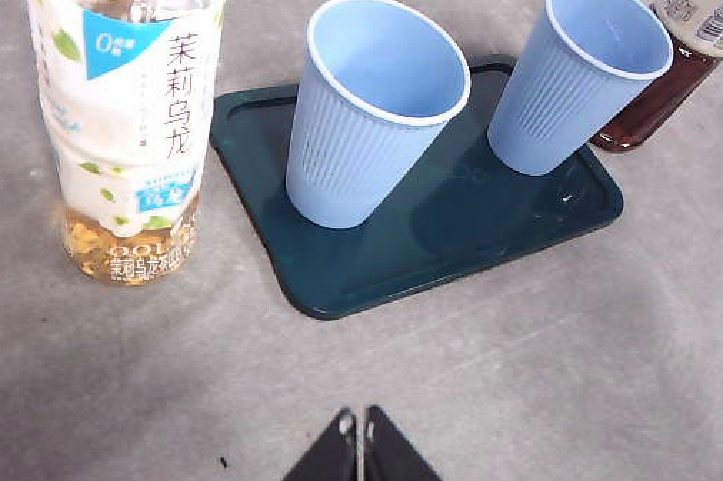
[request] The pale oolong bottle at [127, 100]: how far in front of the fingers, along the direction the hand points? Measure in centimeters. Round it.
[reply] 12 cm
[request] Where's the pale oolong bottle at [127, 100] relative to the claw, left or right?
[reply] left
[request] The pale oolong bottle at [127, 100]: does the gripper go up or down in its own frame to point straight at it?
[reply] up
